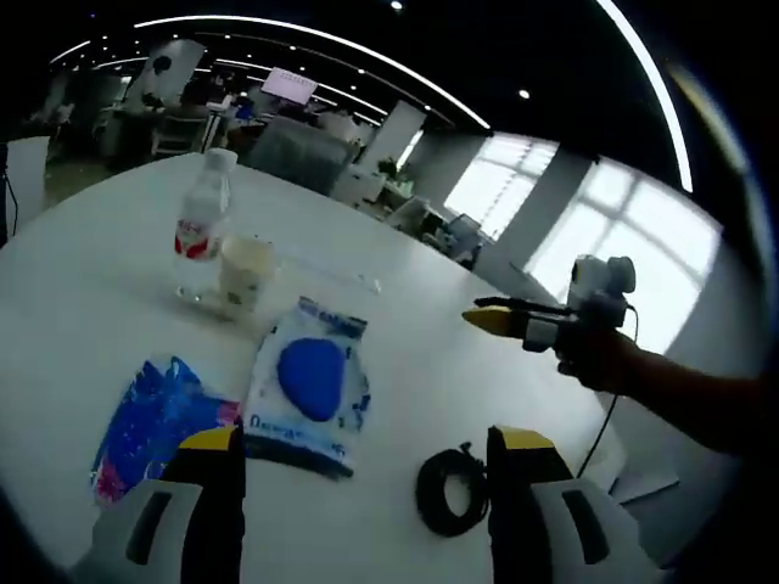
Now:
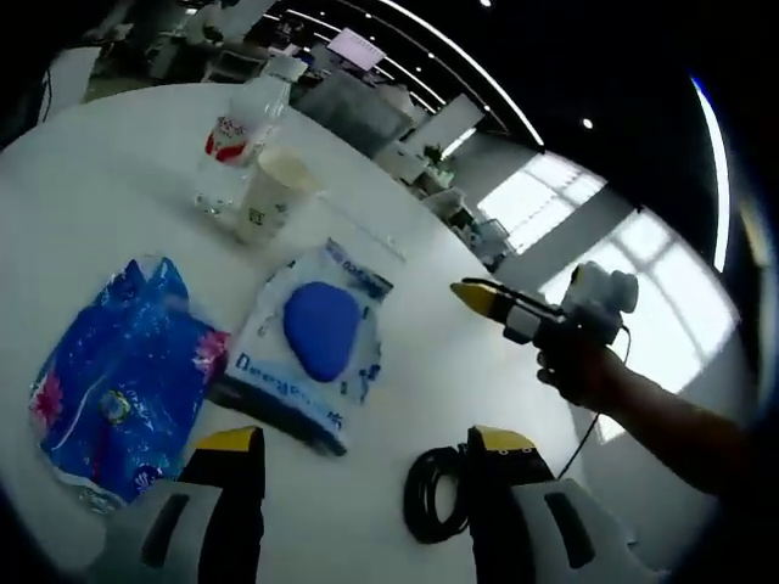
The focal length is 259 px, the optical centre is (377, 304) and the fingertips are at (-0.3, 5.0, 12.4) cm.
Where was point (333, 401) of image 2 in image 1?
[334, 435]
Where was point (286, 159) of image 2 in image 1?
[246, 245]
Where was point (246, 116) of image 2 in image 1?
[201, 216]
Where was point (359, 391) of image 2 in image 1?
[355, 422]
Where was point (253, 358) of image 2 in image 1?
[262, 416]
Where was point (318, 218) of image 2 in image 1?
[288, 276]
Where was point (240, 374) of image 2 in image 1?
[255, 430]
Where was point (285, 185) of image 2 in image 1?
[251, 271]
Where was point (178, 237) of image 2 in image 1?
[172, 329]
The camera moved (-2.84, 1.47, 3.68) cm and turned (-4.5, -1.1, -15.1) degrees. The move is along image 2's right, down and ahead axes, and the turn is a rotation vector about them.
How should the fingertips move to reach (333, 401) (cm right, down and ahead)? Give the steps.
In image 1: (334, 435)
Lens distortion: too large to triangulate
Depth by eye ≈ 19.1 cm
Right of the camera ≈ -3.5 cm
Down from the camera ≈ 7.6 cm
Offset = (right, down, depth) − fingertips = (-3.5, 7.6, 19.1) − (-0.3, 5.0, 12.4) = (-3.2, 2.6, 6.7) cm
Between the fingers? no
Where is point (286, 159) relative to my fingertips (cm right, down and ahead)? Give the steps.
In image 1: (246, 245)
Lens distortion: too large to triangulate
Depth by eye ≈ 21.4 cm
Right of the camera ≈ -9.0 cm
Down from the camera ≈ -14.2 cm
Offset = (right, down, depth) − fingertips = (-9.0, -14.2, 21.4) − (-0.3, 5.0, 12.4) = (-8.7, -19.2, 9.0) cm
Between the fingers? no
